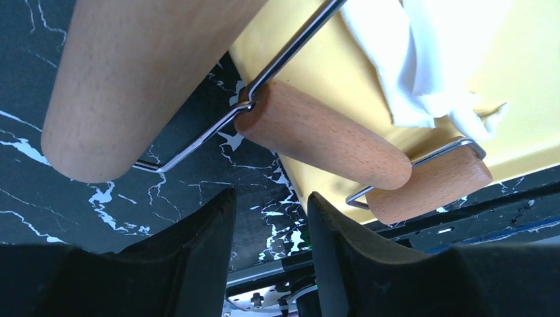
I'd like to know the width of the wooden rolling pin at 292,125.
1: 1.0 cm 2: 2.1 cm
2
Can you tell how far the yellow board is from the camera?
1: 11.4 cm 2: 18.9 cm 3: 6.8 cm
1
The wooden rolling pin at 292,125 is how far from the camera?
1: 9.0 cm 2: 14.2 cm
1
